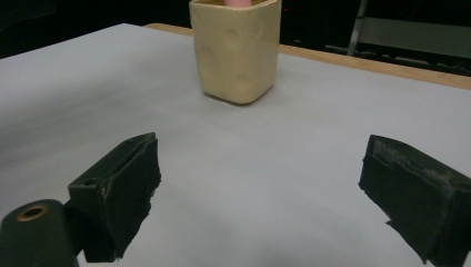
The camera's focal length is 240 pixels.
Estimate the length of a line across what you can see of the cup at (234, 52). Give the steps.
True size: about 10.0 cm
Edge pixels: (194, 52), (278, 52)
Size in pixels = 278 - 194 = 84 px
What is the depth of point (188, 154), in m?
0.234
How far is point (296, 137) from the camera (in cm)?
24.7
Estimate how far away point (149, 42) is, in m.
0.497
